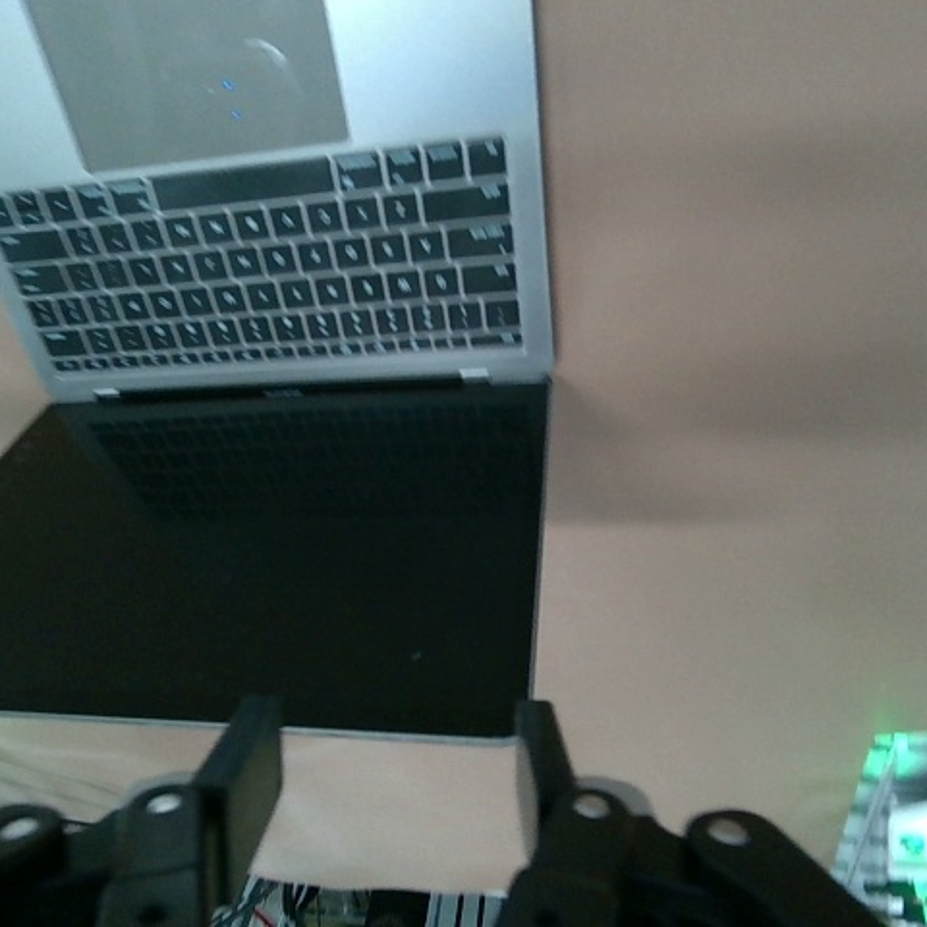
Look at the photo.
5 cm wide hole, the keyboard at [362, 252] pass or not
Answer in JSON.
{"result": false}
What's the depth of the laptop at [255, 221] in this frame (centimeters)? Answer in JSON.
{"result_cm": 36.4}
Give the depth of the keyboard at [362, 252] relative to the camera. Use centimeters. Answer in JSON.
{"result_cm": 36.5}
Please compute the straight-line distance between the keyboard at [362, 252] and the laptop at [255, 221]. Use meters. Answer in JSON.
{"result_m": 0.054}
